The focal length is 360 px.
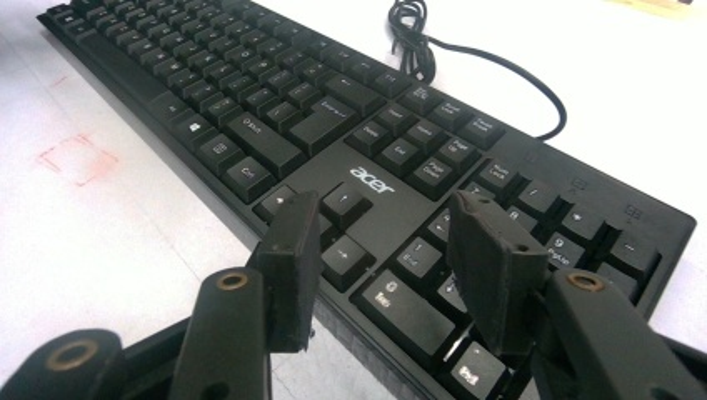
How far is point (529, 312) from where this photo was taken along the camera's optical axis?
0.237 feet

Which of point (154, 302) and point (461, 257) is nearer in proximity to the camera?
point (461, 257)

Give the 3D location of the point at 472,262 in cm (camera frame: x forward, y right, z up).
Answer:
(8.7, 2.9, -1.5)

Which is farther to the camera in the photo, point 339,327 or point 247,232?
point 247,232

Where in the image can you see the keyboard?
[250, 92]

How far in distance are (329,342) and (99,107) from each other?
216mm

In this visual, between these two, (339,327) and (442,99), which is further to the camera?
(442,99)

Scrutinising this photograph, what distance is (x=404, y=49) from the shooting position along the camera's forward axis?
0.261m

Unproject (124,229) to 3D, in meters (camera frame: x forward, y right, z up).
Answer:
(0.173, -0.109, -0.014)

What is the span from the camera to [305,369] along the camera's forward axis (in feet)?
0.432

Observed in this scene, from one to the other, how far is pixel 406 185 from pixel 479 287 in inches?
3.33

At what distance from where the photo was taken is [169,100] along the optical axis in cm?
20.4

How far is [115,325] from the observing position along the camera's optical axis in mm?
143

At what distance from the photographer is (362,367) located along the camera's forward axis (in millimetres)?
132

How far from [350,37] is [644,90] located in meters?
0.206

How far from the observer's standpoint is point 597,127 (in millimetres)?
213

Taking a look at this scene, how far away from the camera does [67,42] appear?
261 mm
